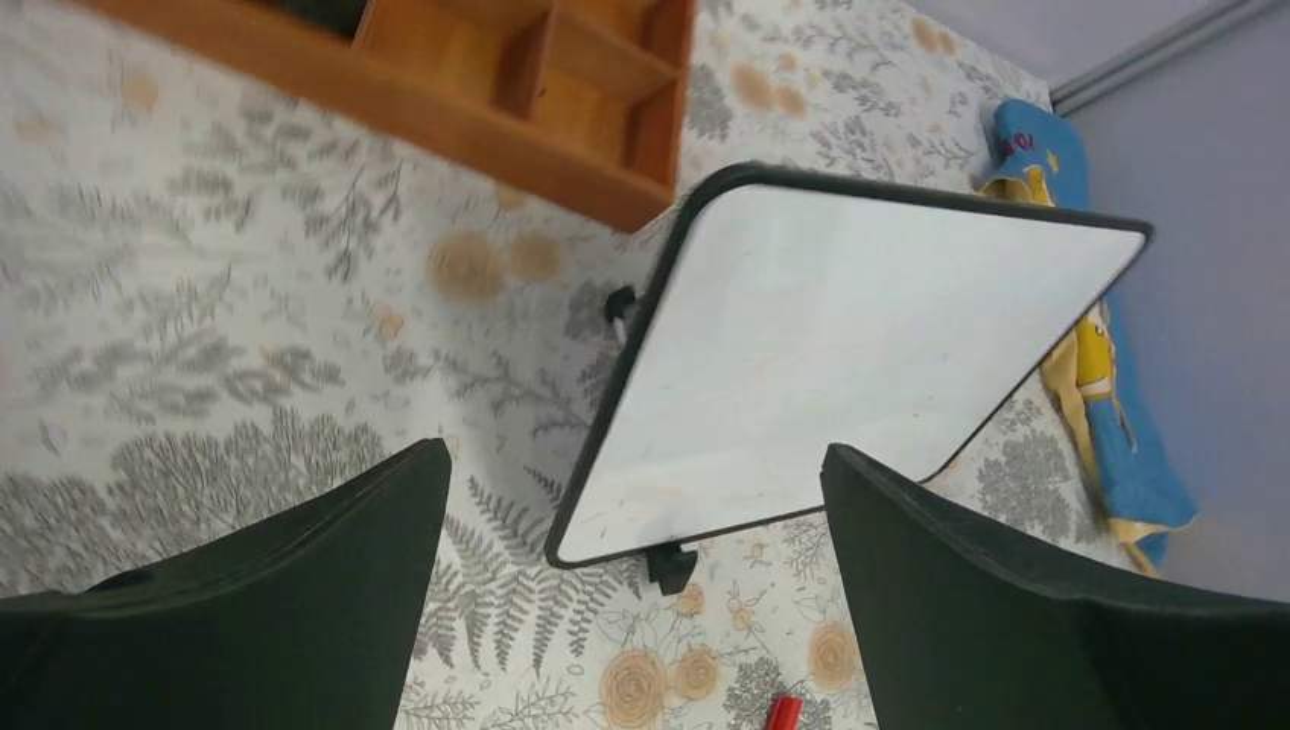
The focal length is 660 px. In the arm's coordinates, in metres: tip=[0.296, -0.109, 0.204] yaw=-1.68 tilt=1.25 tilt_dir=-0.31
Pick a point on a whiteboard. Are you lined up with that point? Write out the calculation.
Whiteboard: at (861, 315)
Going straight down, the gripper lands at: (431, 522)
Offset right in the picture ≈ 0.127 m
Offset up in the picture ≈ 0.076 m
Picture right, in the arm's axes = (cos(yaw), sin(yaw)) = (cos(-1.68), sin(-1.68)) = (-0.109, -0.994)
Picture up, in the arm's axes = (-sin(yaw), cos(yaw)) = (0.994, -0.109)
Move = offset right · picture right + offset up · picture up = 0.127 · (-0.109, -0.994) + 0.076 · (0.994, -0.109) = (0.062, -0.135) m
Goal = tip + move = (0.296, -0.109) + (0.062, -0.135) = (0.358, -0.244) m
Length of the move = √(0.062² + (-0.135)²) = 0.149 m
Lined up (within 0.02 m)? 0.149 ≥ 0.02, so no
